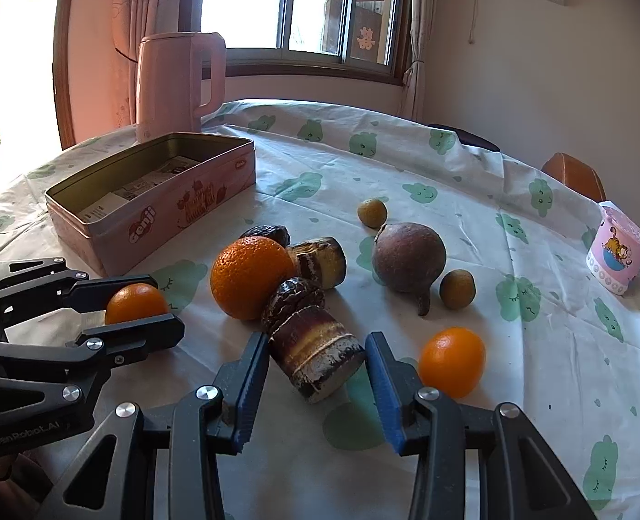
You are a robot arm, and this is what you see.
deeper of the point at (436, 399) and the point at (269, 197): point at (269, 197)
deeper of the point at (325, 78) and the point at (258, 243): point at (325, 78)
deeper of the point at (524, 141) and the point at (192, 424): point at (524, 141)
distance from the point at (325, 78) to the point at (192, 424) (meters): 1.817
